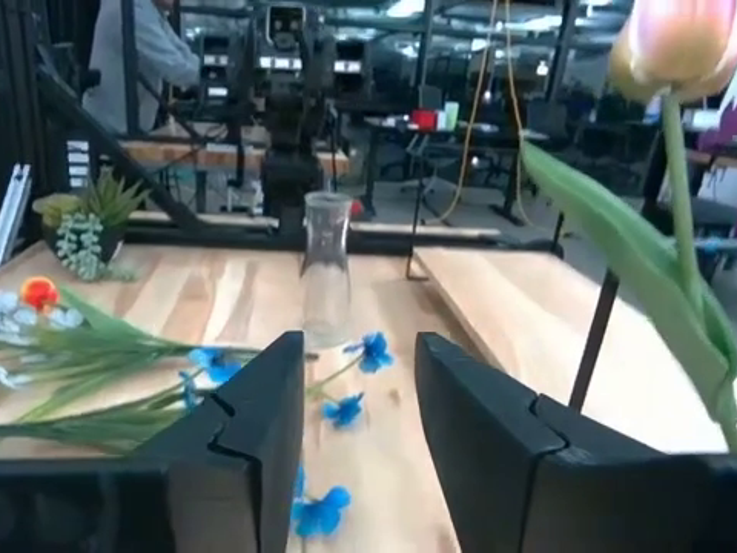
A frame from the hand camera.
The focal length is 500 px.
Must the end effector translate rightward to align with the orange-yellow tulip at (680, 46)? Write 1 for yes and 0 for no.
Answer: 1
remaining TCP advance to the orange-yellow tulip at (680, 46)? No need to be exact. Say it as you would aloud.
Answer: Seven centimetres.
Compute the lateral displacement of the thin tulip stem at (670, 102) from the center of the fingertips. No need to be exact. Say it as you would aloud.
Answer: Right: ten centimetres.
